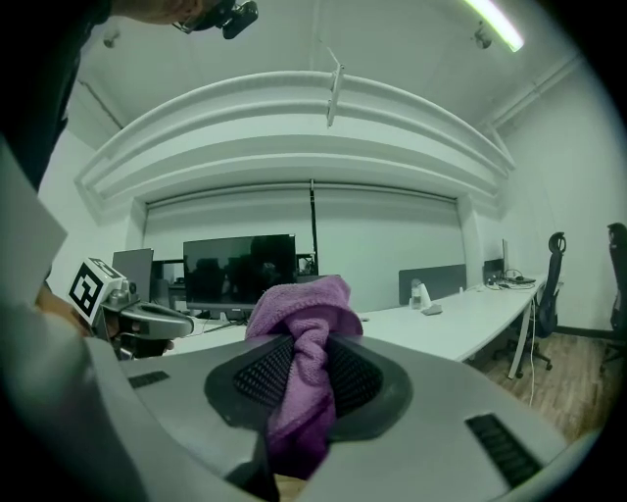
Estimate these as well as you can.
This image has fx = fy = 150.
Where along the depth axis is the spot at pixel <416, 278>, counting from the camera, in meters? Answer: Depth: 0.867m.
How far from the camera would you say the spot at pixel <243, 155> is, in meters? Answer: About 0.968m from the camera.
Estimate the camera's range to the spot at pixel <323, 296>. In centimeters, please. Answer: It's about 10.2cm away.
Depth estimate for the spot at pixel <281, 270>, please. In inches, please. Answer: I'd say 26.7in.
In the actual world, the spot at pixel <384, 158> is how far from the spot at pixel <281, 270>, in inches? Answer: approx 49.5in
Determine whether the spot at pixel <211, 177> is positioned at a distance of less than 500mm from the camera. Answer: No.
